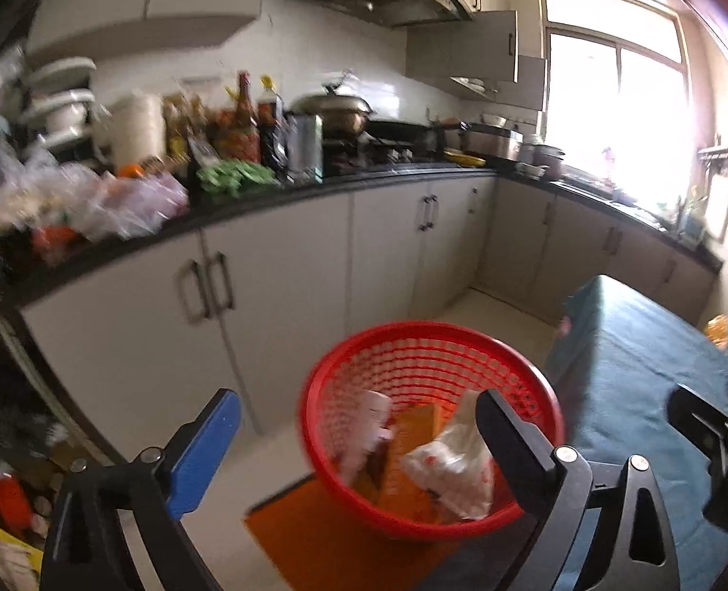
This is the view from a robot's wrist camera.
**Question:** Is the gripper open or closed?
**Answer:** It is open.

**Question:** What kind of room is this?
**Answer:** It is a kitchen with cabinets and a dark countertop.

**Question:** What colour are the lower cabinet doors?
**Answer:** The lower cabinet doors are off-white.

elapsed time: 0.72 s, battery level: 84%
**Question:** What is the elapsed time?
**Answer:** The elapsed time is 0.72 s.

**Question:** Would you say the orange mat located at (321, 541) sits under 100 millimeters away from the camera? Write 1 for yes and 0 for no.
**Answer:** 0

